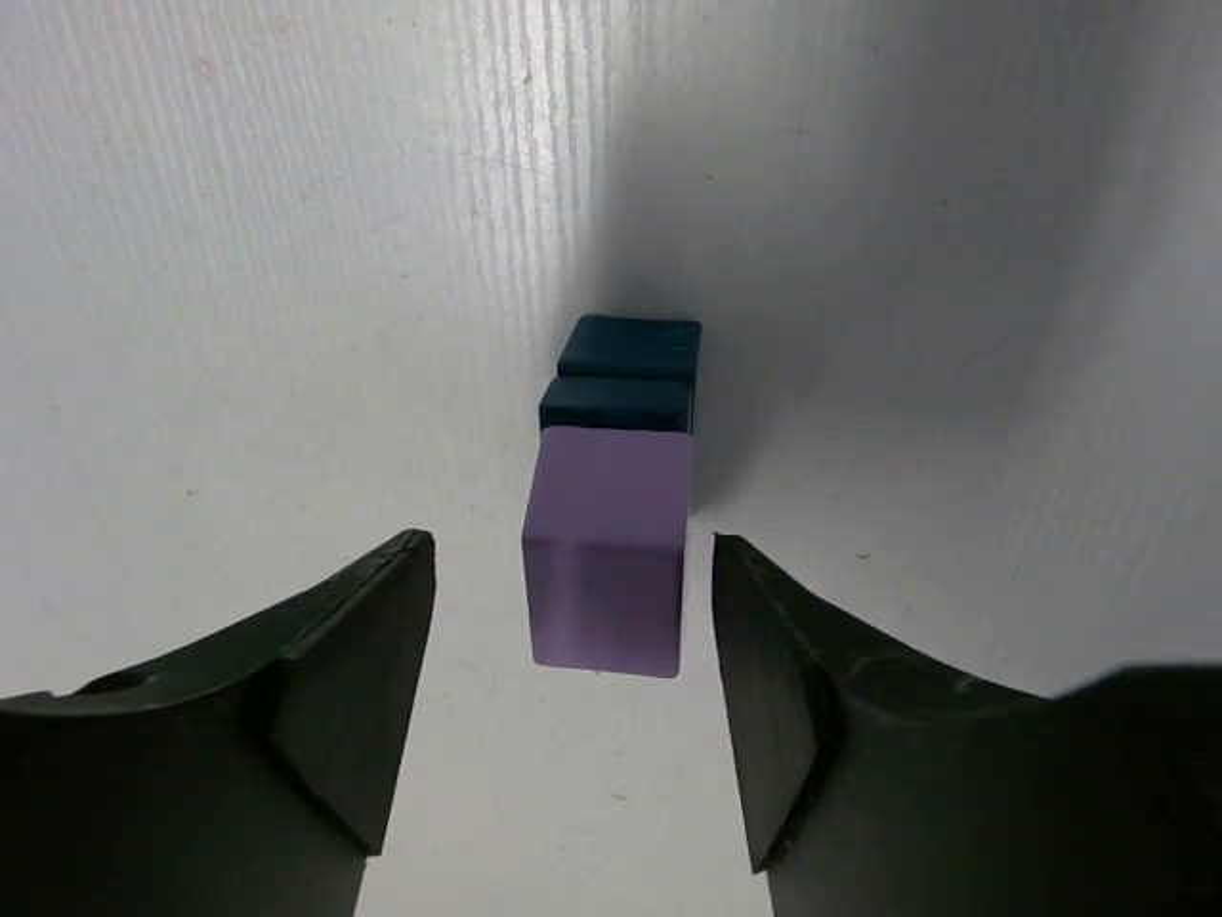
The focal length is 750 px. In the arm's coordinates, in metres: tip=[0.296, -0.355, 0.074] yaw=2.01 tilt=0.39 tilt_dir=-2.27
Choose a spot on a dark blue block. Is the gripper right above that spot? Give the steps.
Dark blue block: at (621, 348)
Spot straight below the gripper: (569, 550)
Gap right in the image ~ 0.005 m
Gap up in the image ~ 0.029 m
Image right, in the arm's axes = (cos(yaw), sin(yaw)) = (cos(2.01), sin(2.01)) = (-0.425, 0.905)
Image up, in the arm's axes = (-sin(yaw), cos(yaw)) = (-0.905, -0.425)
Move = gap right * image right + gap up * image up = 0.005 * (-0.425, 0.905) + 0.029 * (-0.905, -0.425) = (-0.028, -0.008) m
Target = tip + move = (0.296, -0.355) + (-0.028, -0.008) = (0.268, -0.363) m
Distance to move = sqrt((-0.028)**2 + (-0.008)**2) = 0.029 m
Lined up (within 0.02 m)? 0.029 >= 0.02, so no
